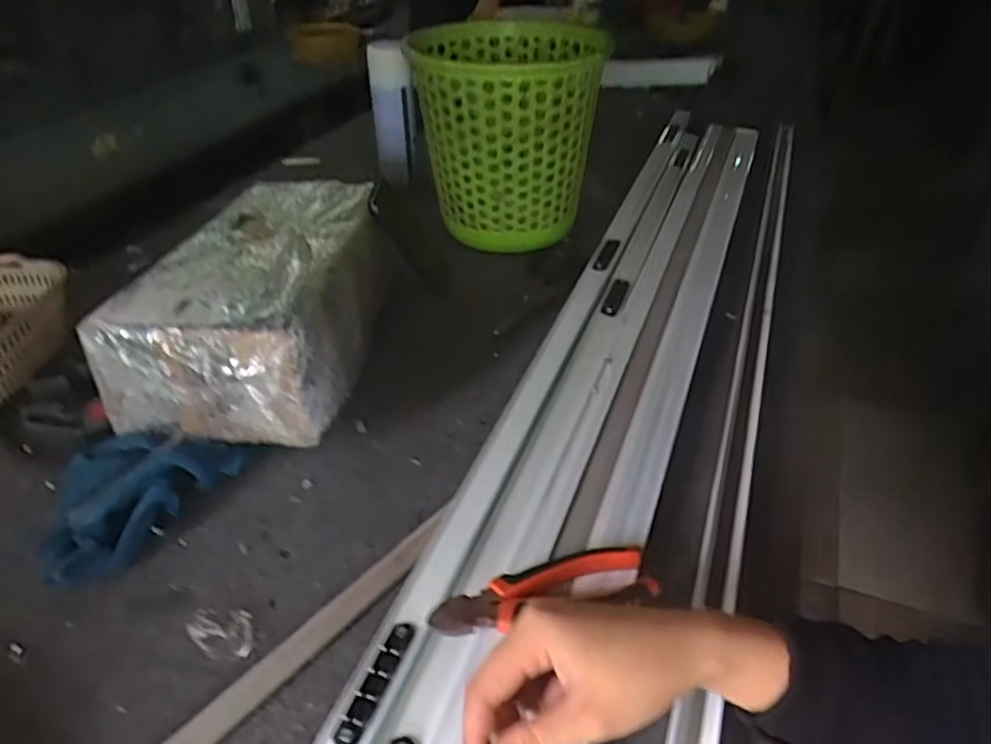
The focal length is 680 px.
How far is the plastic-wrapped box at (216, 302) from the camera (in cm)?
68.6
